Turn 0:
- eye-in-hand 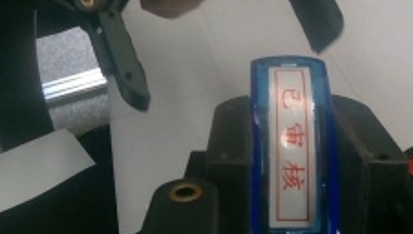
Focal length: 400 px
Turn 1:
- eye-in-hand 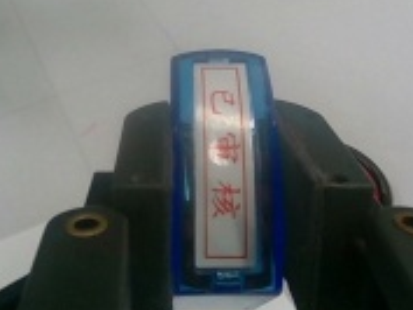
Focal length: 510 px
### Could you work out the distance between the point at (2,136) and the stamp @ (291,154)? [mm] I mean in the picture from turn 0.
Best guess: 496mm.

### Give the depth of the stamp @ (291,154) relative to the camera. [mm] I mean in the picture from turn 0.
It's roughly 90mm from the lens.

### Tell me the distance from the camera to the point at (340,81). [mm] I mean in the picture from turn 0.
Maybe 326mm.

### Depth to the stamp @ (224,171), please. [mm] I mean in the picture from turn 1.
It's roughly 91mm from the lens.

